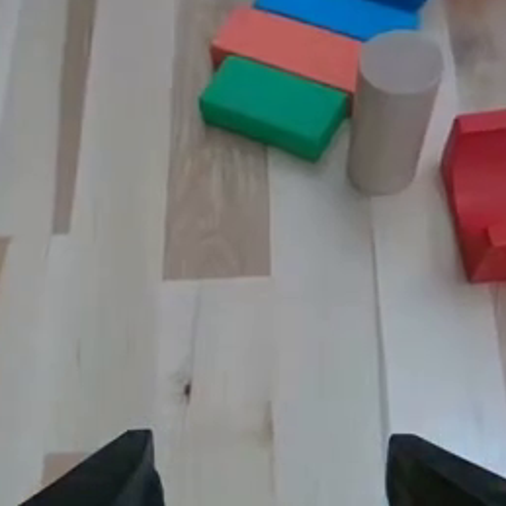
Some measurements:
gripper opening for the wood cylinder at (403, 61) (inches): 1
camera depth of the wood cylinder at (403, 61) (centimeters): 22
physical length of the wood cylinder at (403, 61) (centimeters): 6
